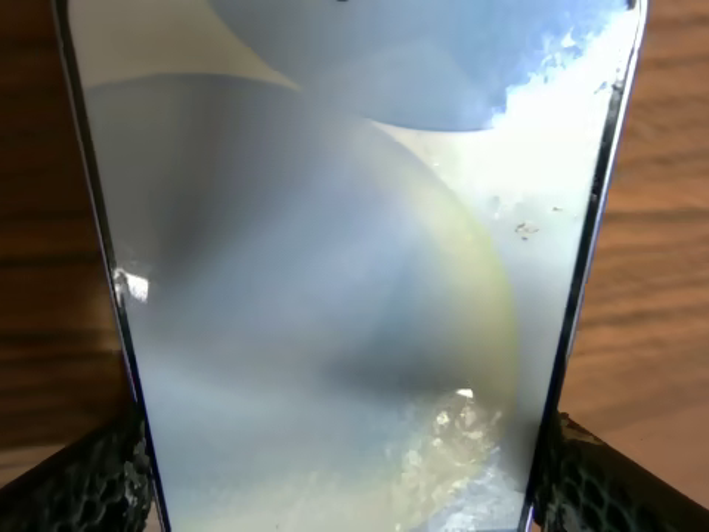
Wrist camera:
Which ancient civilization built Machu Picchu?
Machu Picchu was built by the Inca, in the 15th century.
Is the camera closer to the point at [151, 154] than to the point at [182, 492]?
yep
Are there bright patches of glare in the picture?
Yes, there are bright patches of glare.
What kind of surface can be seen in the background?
It is a brown surface with a wood-grain look.
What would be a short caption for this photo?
Close-up of a glossy panel between gripper fingers
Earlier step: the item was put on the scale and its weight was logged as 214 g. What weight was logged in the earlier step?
214 g
